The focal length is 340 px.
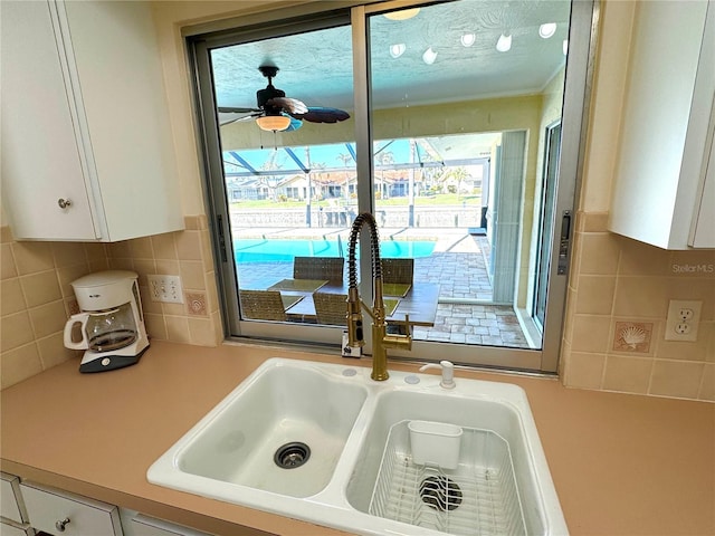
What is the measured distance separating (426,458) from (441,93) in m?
1.78

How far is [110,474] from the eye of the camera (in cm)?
72

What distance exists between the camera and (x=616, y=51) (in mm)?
791

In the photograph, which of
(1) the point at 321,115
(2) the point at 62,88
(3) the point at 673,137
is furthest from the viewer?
(1) the point at 321,115

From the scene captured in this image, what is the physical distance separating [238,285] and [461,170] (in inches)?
40.5

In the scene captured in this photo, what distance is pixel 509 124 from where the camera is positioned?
1.90m

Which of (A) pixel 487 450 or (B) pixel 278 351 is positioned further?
(B) pixel 278 351

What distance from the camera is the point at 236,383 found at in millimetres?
1052

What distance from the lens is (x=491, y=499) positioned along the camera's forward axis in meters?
0.83

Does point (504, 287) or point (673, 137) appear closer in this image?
point (673, 137)

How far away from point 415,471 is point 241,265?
0.96 m

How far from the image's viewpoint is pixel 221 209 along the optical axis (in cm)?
126

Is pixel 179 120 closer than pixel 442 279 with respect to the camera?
Yes

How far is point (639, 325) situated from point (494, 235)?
65 centimetres

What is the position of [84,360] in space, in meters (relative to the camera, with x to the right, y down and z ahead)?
(-0.94, 0.32, 1.16)

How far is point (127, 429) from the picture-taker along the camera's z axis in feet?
2.83

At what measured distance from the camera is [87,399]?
1.00 meters

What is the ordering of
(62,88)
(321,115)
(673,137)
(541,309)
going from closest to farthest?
(673,137)
(62,88)
(541,309)
(321,115)

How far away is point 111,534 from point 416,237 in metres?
1.32

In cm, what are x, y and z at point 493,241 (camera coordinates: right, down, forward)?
(59, -11, 146)

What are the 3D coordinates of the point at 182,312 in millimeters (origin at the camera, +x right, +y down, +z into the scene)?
(-682, 172, 1307)

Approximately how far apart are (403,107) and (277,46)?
1.85 feet

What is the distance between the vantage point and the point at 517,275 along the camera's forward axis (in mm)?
1360
